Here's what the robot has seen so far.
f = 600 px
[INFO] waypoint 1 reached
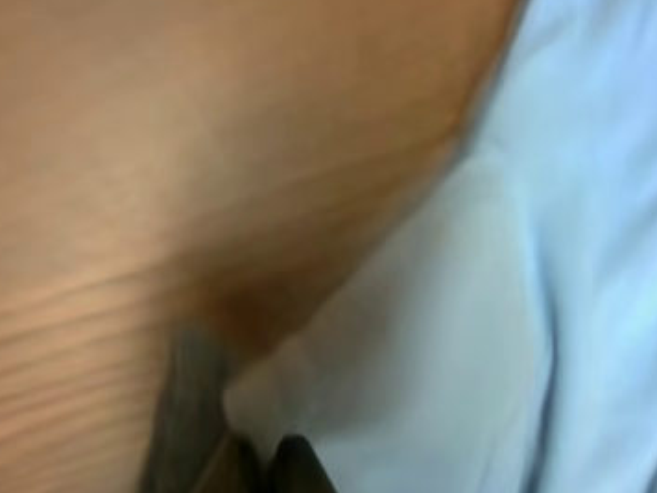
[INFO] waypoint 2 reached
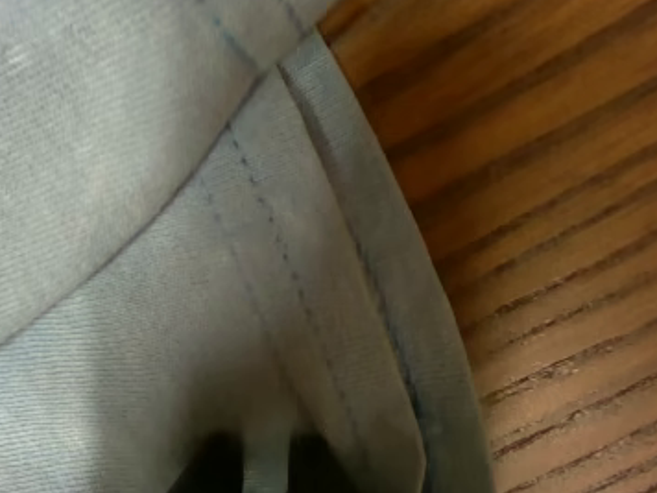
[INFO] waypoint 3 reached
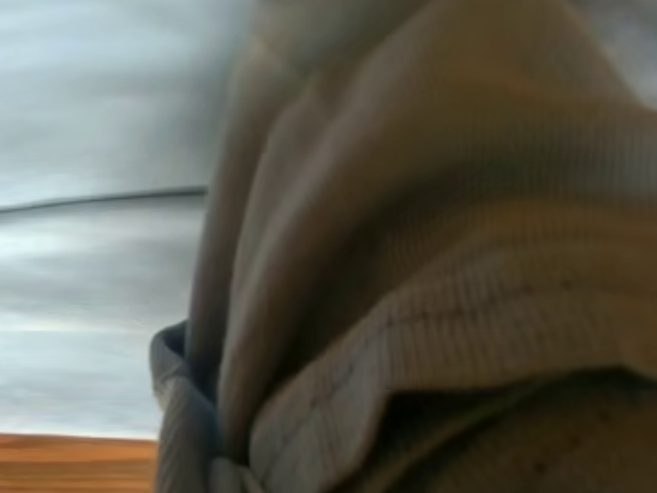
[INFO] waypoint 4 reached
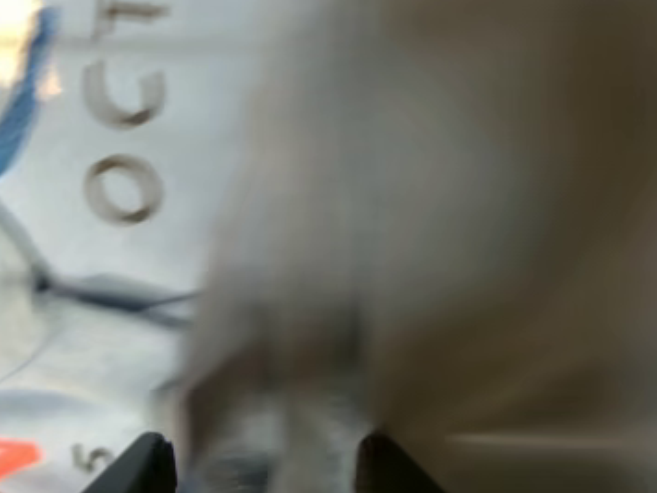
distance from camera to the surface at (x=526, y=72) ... 10 centimetres
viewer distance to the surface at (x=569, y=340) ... 11 centimetres
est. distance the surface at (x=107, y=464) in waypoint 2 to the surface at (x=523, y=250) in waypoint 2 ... 7 centimetres
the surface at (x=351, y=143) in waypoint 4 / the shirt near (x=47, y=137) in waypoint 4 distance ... 6 centimetres
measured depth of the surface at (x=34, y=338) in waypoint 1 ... 18 centimetres
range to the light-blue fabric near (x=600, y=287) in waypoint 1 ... 23 centimetres
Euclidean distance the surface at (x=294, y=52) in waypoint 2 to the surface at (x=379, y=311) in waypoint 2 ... 4 centimetres
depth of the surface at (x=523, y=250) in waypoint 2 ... 9 centimetres
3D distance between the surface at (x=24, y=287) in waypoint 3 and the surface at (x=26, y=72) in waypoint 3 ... 7 centimetres
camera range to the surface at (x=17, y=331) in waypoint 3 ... 18 centimetres
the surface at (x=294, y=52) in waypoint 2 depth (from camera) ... 8 centimetres
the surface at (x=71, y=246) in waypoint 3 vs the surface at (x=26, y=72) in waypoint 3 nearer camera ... the surface at (x=26, y=72) in waypoint 3
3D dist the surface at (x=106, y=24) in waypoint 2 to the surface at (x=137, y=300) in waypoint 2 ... 4 centimetres
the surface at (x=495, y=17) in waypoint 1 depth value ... 22 centimetres
